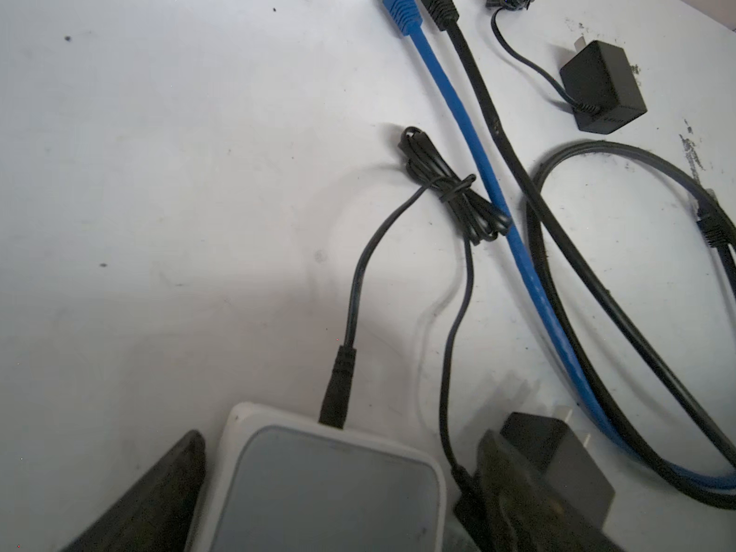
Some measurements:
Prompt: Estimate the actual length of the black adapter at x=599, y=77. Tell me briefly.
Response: It's 5.7 cm long.

